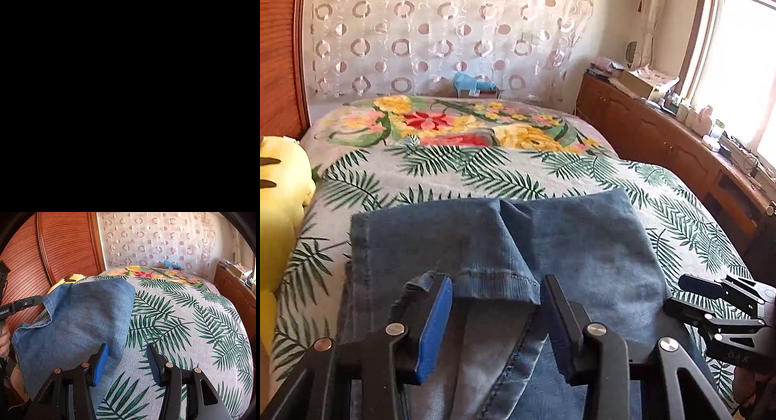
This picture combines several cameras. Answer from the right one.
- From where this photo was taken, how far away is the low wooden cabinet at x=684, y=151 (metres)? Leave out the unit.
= 1.22
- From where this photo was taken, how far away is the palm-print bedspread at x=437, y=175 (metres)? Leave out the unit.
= 0.29
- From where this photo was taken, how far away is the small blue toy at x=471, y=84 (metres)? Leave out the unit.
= 1.69
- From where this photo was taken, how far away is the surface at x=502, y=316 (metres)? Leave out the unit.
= 0.13
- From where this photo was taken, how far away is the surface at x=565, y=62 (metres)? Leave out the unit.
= 1.81
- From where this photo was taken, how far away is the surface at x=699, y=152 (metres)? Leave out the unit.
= 1.13
